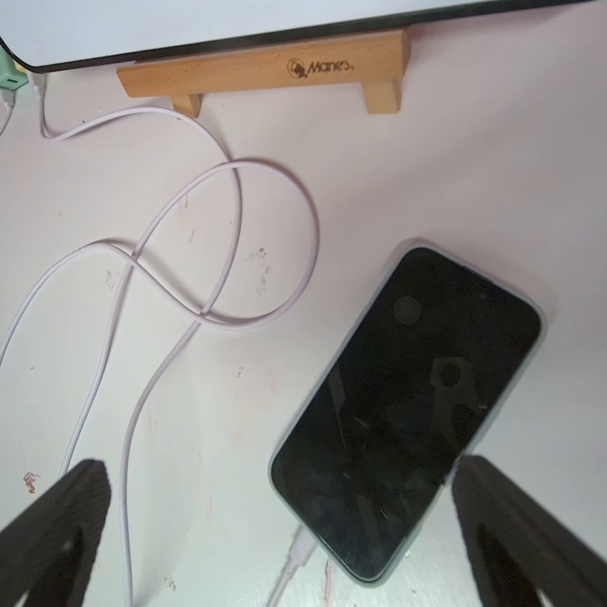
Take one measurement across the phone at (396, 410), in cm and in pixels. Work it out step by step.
Physical span ≈ 14.8 cm
Opposite edges: (316, 536), (484, 274)
Apparent span = √((484 - 316)² + (536 - 274)²) = 311 px
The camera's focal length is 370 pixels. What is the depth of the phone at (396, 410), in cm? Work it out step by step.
Depth = focal length · physical span / apparent span = 370 · 14.8 / 311 = 17.6 cm
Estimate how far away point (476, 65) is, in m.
0.222
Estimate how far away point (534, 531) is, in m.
0.068
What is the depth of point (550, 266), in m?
0.184
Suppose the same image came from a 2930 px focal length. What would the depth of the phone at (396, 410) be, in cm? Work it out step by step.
Depth = focal length · physical span / apparent span = 2930 · 14.8 / 311 = 139.4 cm
